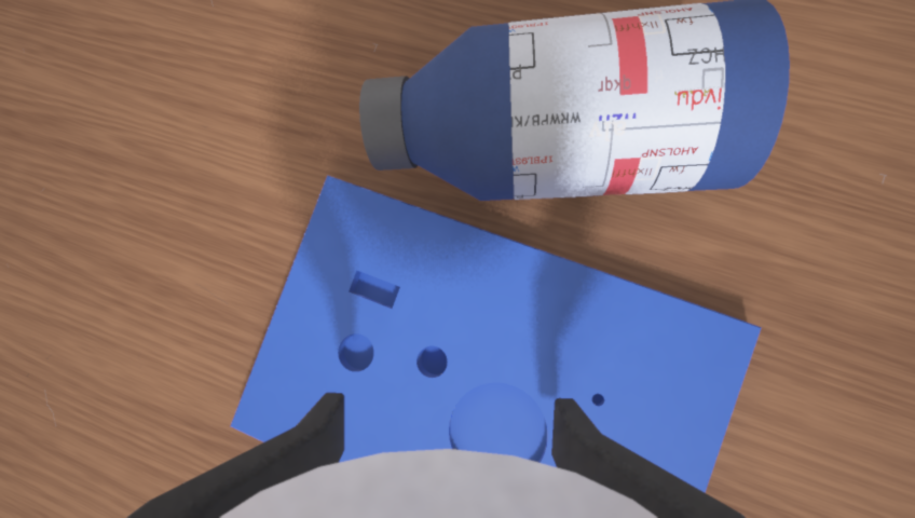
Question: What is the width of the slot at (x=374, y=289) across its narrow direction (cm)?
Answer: ~0.9 centimeters

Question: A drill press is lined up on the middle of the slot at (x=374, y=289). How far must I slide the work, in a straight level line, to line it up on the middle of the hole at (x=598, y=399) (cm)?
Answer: ~8.9 centimeters

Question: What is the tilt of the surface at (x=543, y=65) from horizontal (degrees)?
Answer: ~4°

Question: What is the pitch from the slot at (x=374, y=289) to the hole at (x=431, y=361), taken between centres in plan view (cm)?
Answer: ~3.4 centimeters

